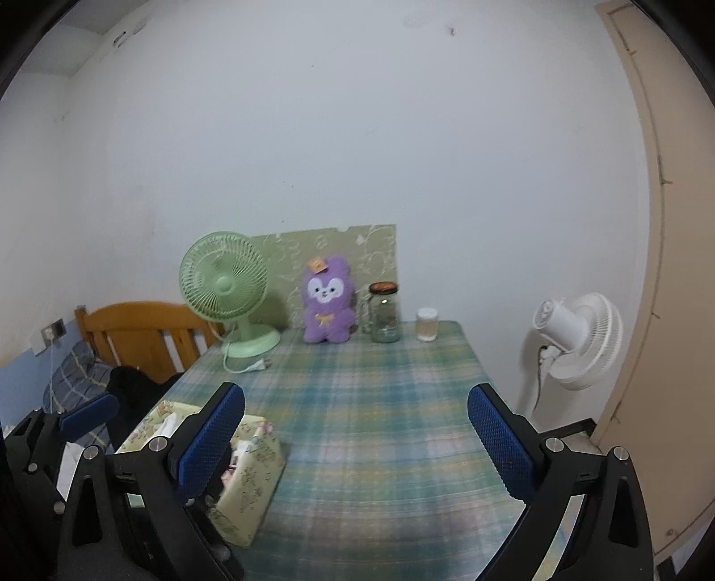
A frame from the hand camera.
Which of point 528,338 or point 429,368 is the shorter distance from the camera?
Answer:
That's point 429,368.
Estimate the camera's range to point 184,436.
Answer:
Estimated at 6.9 centimeters.
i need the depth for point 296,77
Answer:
Its depth is about 55.3 centimeters.
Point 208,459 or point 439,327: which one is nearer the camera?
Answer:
Point 208,459 sits closer.
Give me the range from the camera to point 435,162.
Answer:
Roughly 63.1 centimeters.
